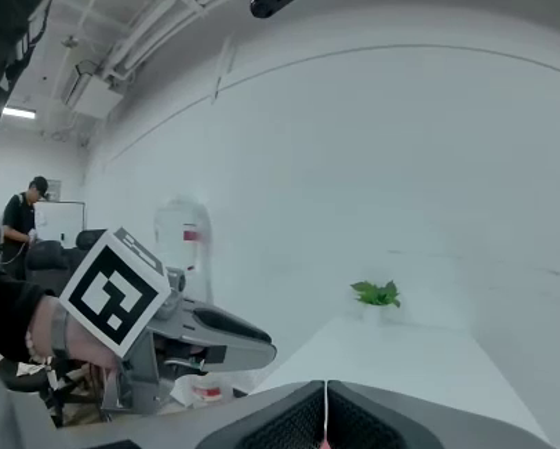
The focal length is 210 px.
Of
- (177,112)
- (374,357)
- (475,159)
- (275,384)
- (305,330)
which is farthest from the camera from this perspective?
(177,112)

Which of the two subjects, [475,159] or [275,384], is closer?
[275,384]

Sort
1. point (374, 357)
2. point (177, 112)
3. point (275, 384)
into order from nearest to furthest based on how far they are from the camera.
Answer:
point (275, 384), point (374, 357), point (177, 112)

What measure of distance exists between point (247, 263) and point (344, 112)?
0.897 m

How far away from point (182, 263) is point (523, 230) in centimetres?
171.4

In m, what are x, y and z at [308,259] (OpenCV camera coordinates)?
(0.127, 0.157, 0.951)

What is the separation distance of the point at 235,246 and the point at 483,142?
130.2 cm

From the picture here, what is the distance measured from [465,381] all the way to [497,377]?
0.114 metres

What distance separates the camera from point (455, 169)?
0.650m

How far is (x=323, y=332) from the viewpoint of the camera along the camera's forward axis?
0.653 m

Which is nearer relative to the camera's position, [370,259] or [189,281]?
[370,259]

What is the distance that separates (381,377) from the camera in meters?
0.360

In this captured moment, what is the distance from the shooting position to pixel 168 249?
1.218 meters

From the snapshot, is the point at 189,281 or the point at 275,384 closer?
the point at 275,384

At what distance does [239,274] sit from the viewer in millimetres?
1180

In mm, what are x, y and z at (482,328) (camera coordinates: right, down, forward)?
(777, 370, 495)

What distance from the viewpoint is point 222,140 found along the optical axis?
1363mm

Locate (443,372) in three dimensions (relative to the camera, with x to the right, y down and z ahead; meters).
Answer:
(0.408, 0.368, 0.334)

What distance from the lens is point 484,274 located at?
53.3cm

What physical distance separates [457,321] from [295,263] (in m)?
0.766

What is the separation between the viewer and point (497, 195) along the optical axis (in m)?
0.545

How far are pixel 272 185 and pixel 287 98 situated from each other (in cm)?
49.5

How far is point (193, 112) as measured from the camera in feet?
5.293
